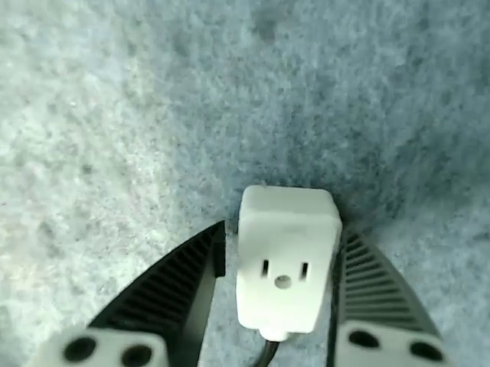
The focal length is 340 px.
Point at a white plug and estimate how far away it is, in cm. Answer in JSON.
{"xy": [289, 225], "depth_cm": 10.0}
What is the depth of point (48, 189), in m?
0.113
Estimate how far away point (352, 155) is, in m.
0.107
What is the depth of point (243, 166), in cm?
10.8
